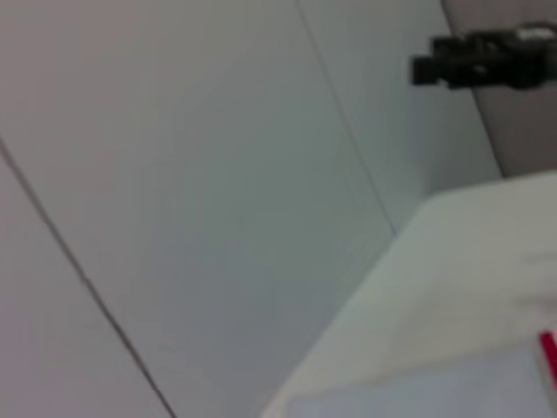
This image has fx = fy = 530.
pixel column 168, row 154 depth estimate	434 millimetres.
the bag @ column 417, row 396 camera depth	401 millimetres.
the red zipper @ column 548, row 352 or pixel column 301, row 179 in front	The red zipper @ column 548, row 352.
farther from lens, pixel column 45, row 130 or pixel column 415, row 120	Pixel column 415, row 120.
